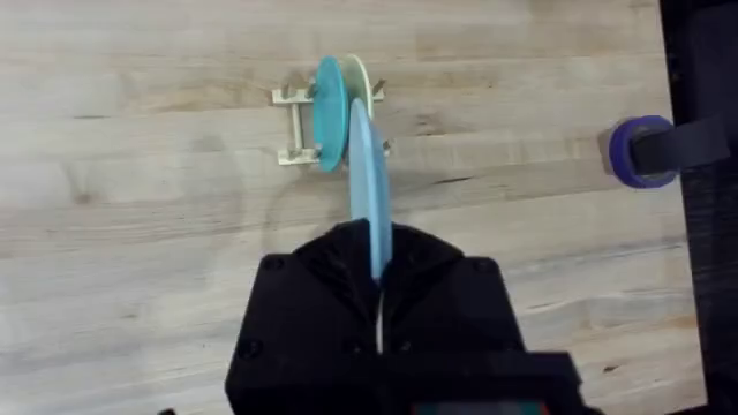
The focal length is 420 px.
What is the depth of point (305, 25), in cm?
48.8
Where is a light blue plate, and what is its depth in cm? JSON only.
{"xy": [331, 98], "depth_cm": 40.3}
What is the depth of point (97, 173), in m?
0.435
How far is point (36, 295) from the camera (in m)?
0.419
